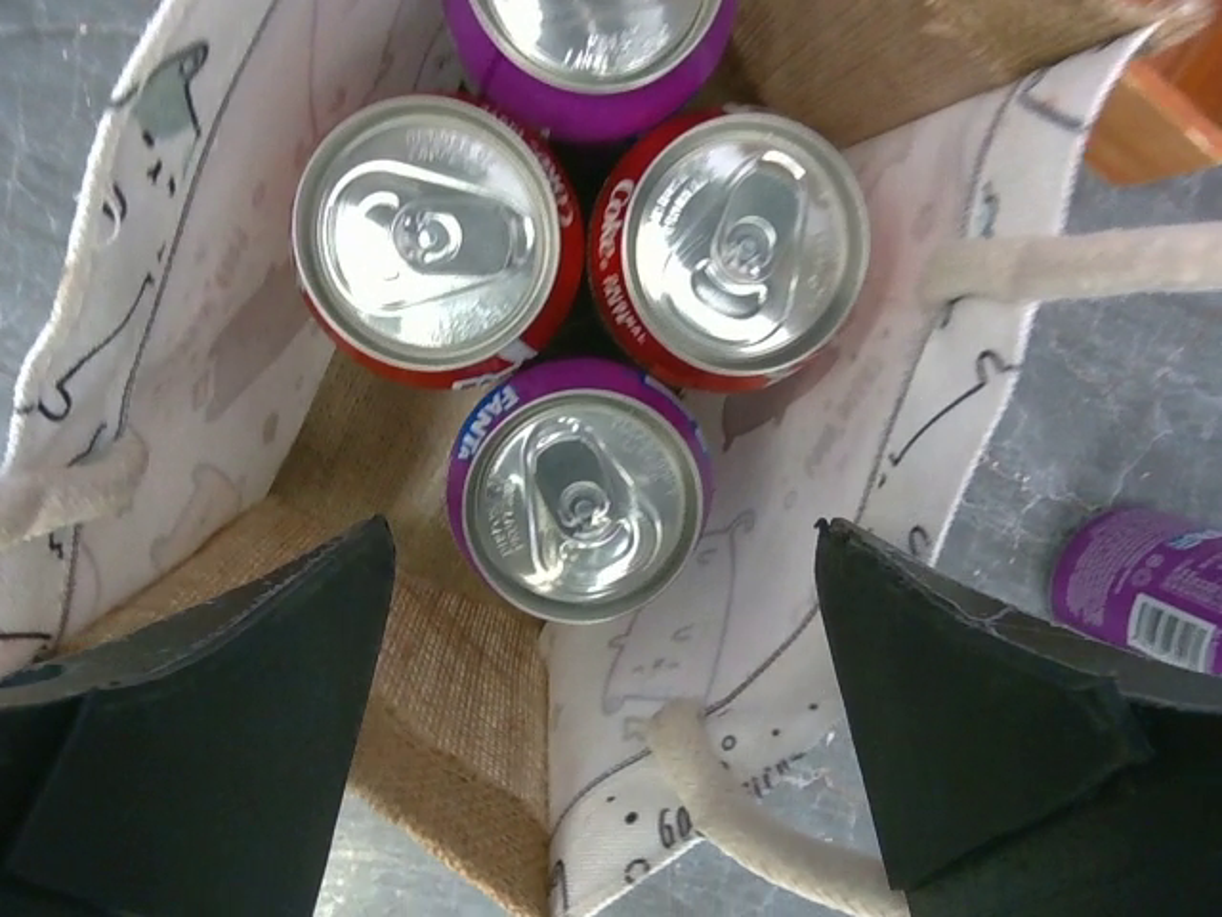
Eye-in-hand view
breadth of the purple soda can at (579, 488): 59 millimeters
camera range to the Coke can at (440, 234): 151 millimeters
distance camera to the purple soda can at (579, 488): 166 millimeters
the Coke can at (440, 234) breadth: 59 millimeters
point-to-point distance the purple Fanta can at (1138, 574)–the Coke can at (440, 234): 263 millimeters
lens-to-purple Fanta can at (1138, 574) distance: 262 millimeters
